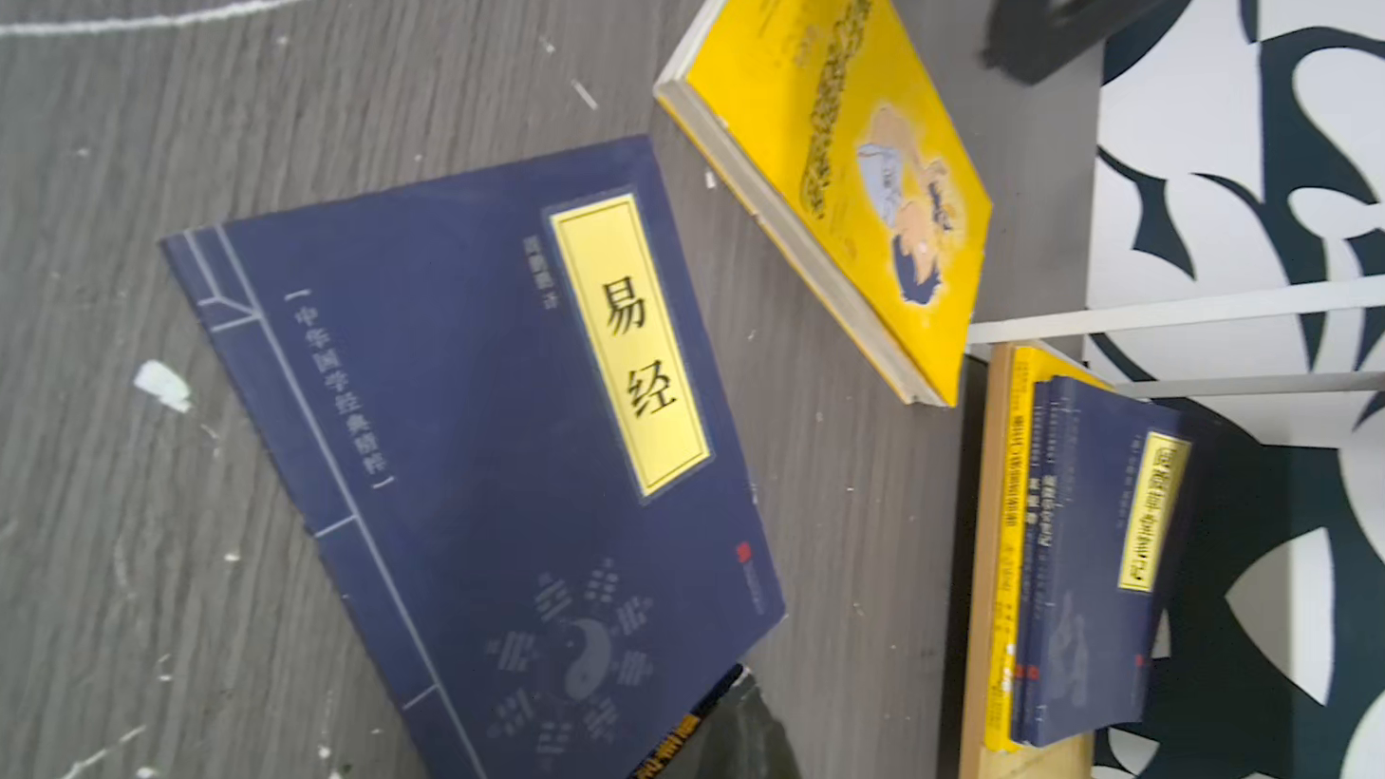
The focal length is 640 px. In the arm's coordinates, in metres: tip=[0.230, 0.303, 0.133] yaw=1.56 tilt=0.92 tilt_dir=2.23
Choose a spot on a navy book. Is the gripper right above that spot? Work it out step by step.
Navy book: pixel (458, 334)
Going straight down, the gripper lands at: (448, 601)
Offset right in the picture ≈ 0.000 m
Offset up in the picture ≈ 0.068 m
Picture right, in the arm's axes = (cos(yaw), sin(yaw)) = (cos(1.56), sin(1.56)) = (0.011, 1.000)
Picture up, in the arm's axes = (-sin(yaw), cos(yaw)) = (-1.000, 0.011)
Move = offset right · picture right + offset up · picture up = 0.000 · (0.011, 1.000) + 0.068 · (-1.000, 0.011) = (-0.068, 0.001) m
Target = tip + move = (0.230, 0.303) + (-0.068, 0.001) = (0.162, 0.304) m
Length of the move = √((-0.068)² + 0.001²) = 0.068 m
Lined up (within 0.02 m)? 0.068 ≥ 0.02, so no
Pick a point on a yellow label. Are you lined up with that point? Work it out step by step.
Yellow label: pixel (598, 231)
Going straight down, the gripper lands at: (448, 601)
Offset right in the picture ≈ 0.040 m
Offset up in the picture ≈ 0.102 m
Picture right, in the arm's axes = (cos(yaw), sin(yaw)) = (cos(1.56), sin(1.56)) = (0.011, 1.000)
Picture up, in the arm's axes = (-sin(yaw), cos(yaw)) = (-1.000, 0.011)
Move = offset right · picture right + offset up · picture up = 0.040 · (0.011, 1.000) + 0.102 · (-1.000, 0.011) = (-0.102, 0.041) m
Target = tip + move = (0.230, 0.303) + (-0.102, 0.041) = (0.128, 0.344) m
Length of the move = √((-0.102)² + 0.041²) = 0.110 m
Lined up (within 0.02 m)? 0.110 ≥ 0.02, so no
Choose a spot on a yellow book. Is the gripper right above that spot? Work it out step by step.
Yellow book: pixel (795, 88)
Going straight down, the gripper lands at: (448, 601)
Offset right in the picture ≈ 0.129 m
Offset up in the picture ≈ 0.176 m
Picture right, in the arm's axes = (cos(yaw), sin(yaw)) = (cos(1.56), sin(1.56)) = (0.011, 1.000)
Picture up, in the arm's axes = (-sin(yaw), cos(yaw)) = (-1.000, 0.011)
Move = offset right · picture right + offset up · picture up = 0.129 · (0.011, 1.000) + 0.176 · (-1.000, 0.011) = (-0.175, 0.131) m
Target = tip + move = (0.230, 0.303) + (-0.175, 0.131) = (0.055, 0.434) m
Length of the move = √((-0.175)² + 0.131²) = 0.219 m
Lined up (within 0.02 m)? 0.219 ≥ 0.02, so no
